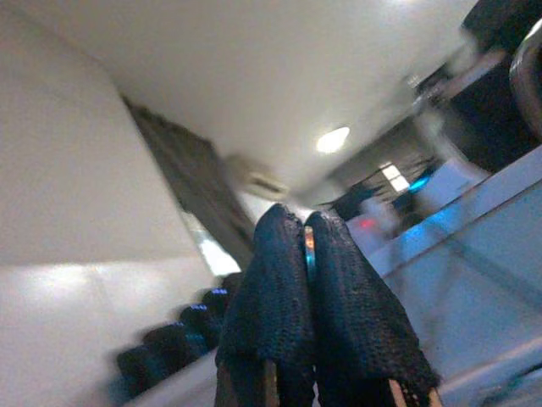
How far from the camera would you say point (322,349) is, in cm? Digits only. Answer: 6
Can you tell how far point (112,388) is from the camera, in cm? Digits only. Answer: 77
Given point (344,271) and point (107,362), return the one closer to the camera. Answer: point (344,271)
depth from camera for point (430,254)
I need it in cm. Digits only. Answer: 49
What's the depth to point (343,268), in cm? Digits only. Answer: 7
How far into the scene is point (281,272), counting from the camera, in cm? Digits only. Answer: 7
